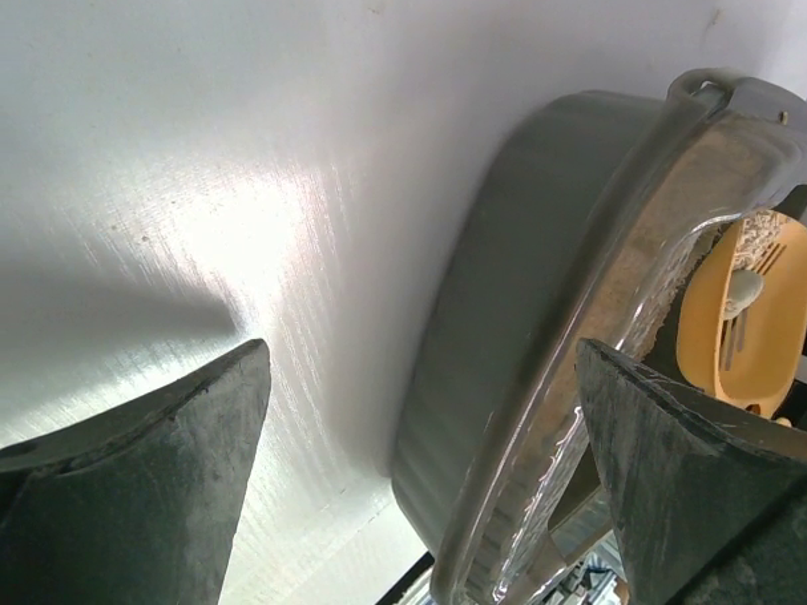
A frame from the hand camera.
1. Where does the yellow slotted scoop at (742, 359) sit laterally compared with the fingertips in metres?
Right by 0.190 m.
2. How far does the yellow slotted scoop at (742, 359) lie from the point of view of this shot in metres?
0.307 m.
